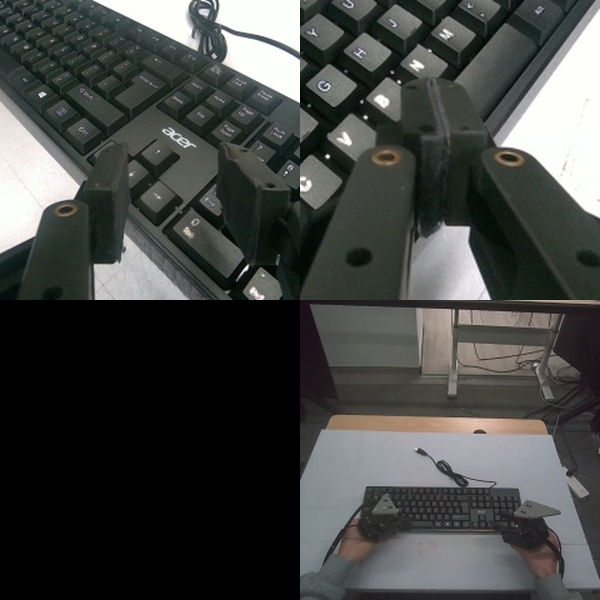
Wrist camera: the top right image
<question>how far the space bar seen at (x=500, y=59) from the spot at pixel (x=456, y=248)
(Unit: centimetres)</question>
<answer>about 7.1 cm</answer>
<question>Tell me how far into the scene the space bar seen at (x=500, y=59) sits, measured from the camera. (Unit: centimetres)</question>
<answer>about 13.1 cm</answer>
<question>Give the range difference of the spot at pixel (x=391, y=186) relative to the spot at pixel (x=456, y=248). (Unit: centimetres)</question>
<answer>about -5.3 cm</answer>
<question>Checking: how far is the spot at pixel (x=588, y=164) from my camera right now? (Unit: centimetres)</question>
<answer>about 14.0 cm</answer>
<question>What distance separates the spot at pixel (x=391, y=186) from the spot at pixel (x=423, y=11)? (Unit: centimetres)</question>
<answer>about 9.0 cm</answer>
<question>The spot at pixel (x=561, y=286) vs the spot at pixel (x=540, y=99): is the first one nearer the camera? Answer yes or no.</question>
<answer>yes</answer>
